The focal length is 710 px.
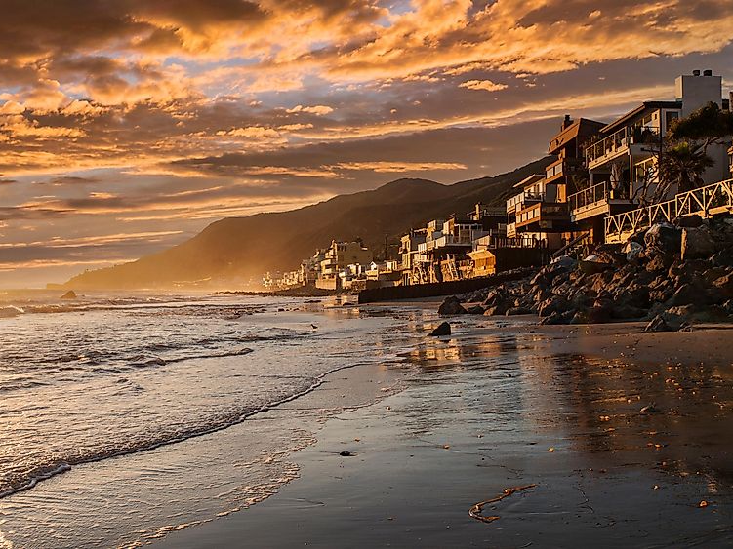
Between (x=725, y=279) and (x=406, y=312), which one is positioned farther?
(x=406, y=312)

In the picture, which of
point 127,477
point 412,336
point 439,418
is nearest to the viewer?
point 127,477

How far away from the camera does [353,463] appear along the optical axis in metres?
7.58

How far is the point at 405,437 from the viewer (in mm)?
8774

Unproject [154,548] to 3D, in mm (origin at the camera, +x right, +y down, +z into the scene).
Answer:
(-1534, 1987, 5166)

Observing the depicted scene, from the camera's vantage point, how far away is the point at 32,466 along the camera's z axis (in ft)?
26.4

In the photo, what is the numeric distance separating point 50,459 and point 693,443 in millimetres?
7119

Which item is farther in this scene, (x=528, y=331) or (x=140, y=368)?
(x=528, y=331)

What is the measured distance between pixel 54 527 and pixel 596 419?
20.5ft

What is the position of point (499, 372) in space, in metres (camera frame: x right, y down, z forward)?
(2.69, 2.00, 14.44)

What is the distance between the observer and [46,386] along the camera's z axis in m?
15.5

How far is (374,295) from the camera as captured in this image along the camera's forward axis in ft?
245

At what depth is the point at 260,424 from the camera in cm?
1036

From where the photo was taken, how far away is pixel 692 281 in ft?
74.6

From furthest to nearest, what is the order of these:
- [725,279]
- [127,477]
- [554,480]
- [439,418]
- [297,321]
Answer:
[297,321], [725,279], [439,418], [127,477], [554,480]

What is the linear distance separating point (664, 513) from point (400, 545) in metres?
1.93

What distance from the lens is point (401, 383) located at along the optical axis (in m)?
14.0

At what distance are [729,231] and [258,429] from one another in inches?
938

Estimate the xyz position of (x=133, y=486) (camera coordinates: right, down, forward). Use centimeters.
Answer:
(-231, 209, 705)

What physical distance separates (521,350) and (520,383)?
6.06 m

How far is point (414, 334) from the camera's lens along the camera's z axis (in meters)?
27.7

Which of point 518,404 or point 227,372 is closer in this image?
point 518,404

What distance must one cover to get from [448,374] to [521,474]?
829cm
